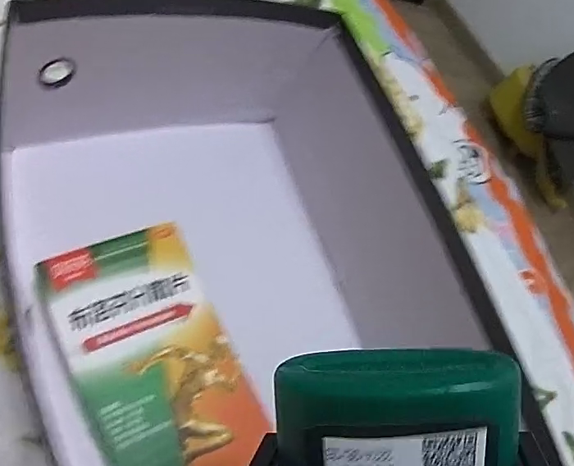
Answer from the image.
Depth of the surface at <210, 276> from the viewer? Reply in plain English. That's 12.1 inches.
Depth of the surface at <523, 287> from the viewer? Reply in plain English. That's 16.6 inches.
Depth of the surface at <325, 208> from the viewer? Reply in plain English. That's 13.4 inches.
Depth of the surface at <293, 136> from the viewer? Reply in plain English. That's 14.3 inches.
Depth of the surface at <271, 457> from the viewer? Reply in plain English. That's 4.0 inches.
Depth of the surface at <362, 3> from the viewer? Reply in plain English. That's 22.6 inches.
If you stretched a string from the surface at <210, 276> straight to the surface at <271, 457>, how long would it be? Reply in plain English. Just about 8.3 inches.
